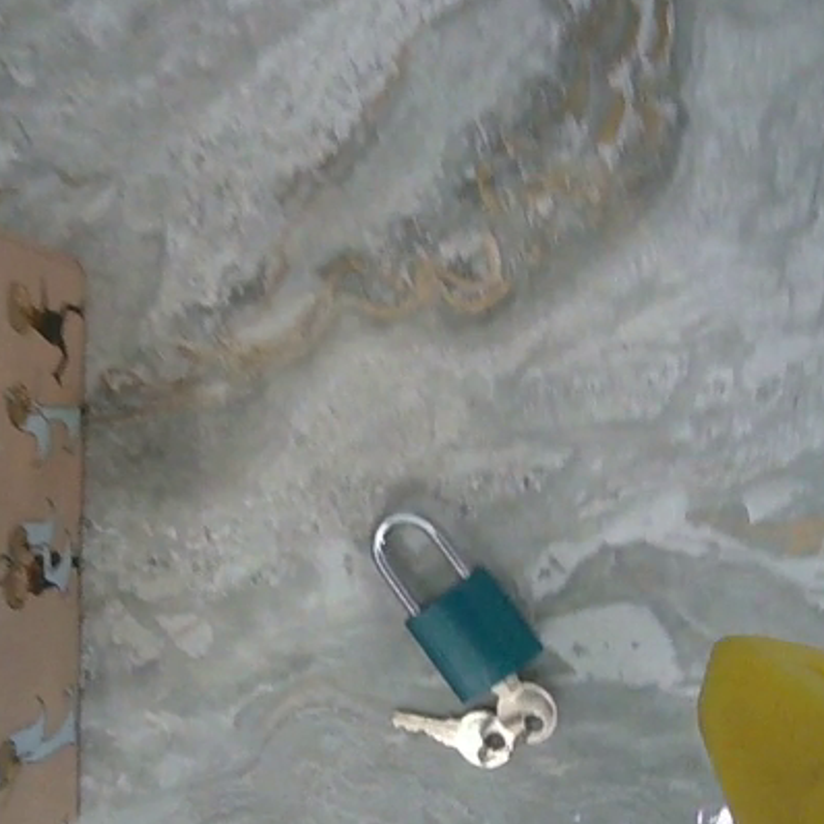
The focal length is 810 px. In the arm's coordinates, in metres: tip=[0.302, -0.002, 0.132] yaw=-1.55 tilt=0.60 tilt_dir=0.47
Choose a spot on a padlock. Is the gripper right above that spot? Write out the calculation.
Padlock: at (468, 626)
Where the gripper would land: (433, 553)
Offset right in the image ≈ 0.010 m
Offset up in the image ≈ -0.016 m
Image right, in the arm's axes = (cos(yaw), sin(yaw)) = (cos(-1.55), sin(-1.55)) = (0.021, -1.000)
Image up, in the arm's axes = (-sin(yaw), cos(yaw)) = (1.000, 0.021)
Move = offset right × image right + offset up × image up = 0.010 × (0.021, -1.000) + (-0.016) × (1.000, 0.021) = (-0.016, -0.010) m
New position = tip + move = (0.302, -0.002) + (-0.016, -0.010) = (0.286, -0.012) m
Distance to move = √((-0.016)² + (-0.010)²) = 0.019 m
Lined up (within 0.02 m)? 0.019 < 0.02, so yes
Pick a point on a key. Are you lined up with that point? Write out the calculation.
Key: at (468, 729)
Where the gripper would land: (433, 553)
Offset right in the image ≈ 0.008 m
Offset up in the image ≈ -0.043 m
Image right, in the arm's axes = (cos(yaw), sin(yaw)) = (cos(-1.55), sin(-1.55)) = (0.021, -1.000)
Image up, in the arm's axes = (-sin(yaw), cos(yaw)) = (1.000, 0.021)
Move = offset right × image right + offset up × image up = 0.008 × (0.021, -1.000) + (-0.043) × (1.000, 0.021) = (-0.043, -0.009) m
New position = tip + move = (0.302, -0.002) + (-0.043, -0.009) = (0.259, -0.011) m
Distance to move = √((-0.043)² + (-0.009)²) = 0.044 m
Lined up (within 0.02 m)? 0.044 ≥ 0.02, so no
